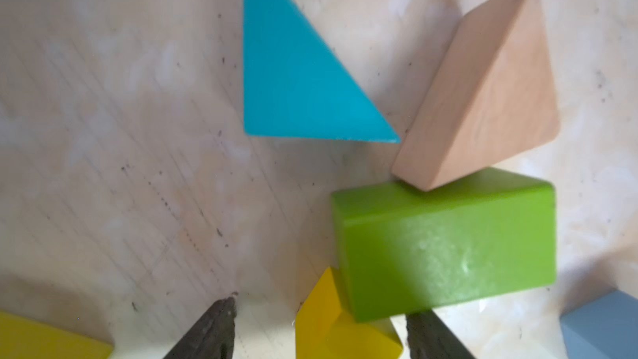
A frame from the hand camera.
After turning the picture upside down, would the larger yellow block located at (3, 348) end up nearer the bottom edge than the teal wedge located at (294, 75)?
1. no
2. yes
-> 1
Would the centre of the photo get closer to the tan wedge located at (482, 94) if the tan wedge located at (482, 94) were nudged slightly leftward?
1. yes
2. no
-> 1
To wedge a folded napkin into the gap between the larger yellow block located at (3, 348) and the small yellow cube located at (343, 348), which side of the larger yellow block located at (3, 348) should it go against, from the camera's view: right or left?
1. right
2. left
-> 1
If a curtain were drawn across the photo starting from the right edge, would the tan wedge located at (482, 94) be hidden before the centre is?
1. yes
2. no
-> 1
To set a cup down right next to the larger yellow block located at (3, 348), which side of the image should it go on, right or left?
1. right
2. left
-> 2
To find the teal wedge located at (294, 75) in the image after spotting the green bar located at (446, 242), should I look left or right?
1. left
2. right
-> 1
